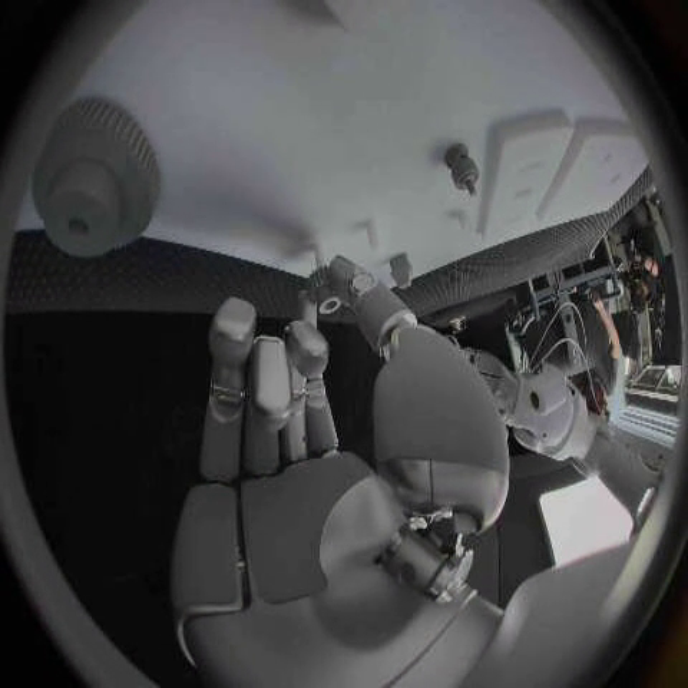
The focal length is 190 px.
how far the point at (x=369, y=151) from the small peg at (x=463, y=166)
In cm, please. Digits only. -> 4.7
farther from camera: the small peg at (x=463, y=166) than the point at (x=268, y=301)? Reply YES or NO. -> NO
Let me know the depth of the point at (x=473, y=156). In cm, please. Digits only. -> 7.1
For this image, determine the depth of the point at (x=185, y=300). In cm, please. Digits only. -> 15.0
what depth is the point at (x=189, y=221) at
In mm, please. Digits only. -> 77
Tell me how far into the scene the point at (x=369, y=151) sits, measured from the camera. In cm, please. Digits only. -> 7.1
